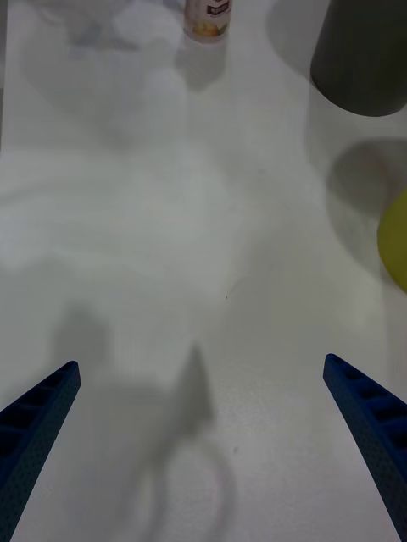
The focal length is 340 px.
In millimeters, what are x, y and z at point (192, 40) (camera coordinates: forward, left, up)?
(497, 11, 352)

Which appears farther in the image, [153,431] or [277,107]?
[277,107]

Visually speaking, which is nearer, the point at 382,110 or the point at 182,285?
the point at 182,285

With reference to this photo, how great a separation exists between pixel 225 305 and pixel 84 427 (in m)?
0.171

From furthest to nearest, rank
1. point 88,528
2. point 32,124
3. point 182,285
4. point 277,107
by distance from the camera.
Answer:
1. point 277,107
2. point 32,124
3. point 182,285
4. point 88,528

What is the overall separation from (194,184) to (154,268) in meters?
0.118

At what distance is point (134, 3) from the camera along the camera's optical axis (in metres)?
0.514

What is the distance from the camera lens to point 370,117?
48.7cm

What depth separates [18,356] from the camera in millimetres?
300

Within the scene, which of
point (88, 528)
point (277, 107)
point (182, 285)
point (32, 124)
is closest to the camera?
point (88, 528)

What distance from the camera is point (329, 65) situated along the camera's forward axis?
18.04 inches

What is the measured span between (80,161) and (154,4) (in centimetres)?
32.8

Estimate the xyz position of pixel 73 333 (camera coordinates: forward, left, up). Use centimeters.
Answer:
(31.3, 11.9, -5.6)

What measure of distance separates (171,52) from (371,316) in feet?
1.482

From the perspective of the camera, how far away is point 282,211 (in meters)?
0.397

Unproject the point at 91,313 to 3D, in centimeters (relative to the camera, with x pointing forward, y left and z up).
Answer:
(32.2, 10.5, -3.9)

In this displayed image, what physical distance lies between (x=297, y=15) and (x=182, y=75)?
269 millimetres

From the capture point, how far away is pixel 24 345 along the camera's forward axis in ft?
0.997

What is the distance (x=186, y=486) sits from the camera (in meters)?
0.278

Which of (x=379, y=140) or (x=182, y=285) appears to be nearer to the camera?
(x=182, y=285)

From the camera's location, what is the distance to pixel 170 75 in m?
0.461

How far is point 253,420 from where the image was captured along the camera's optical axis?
1.005ft

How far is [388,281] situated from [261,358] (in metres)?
0.183
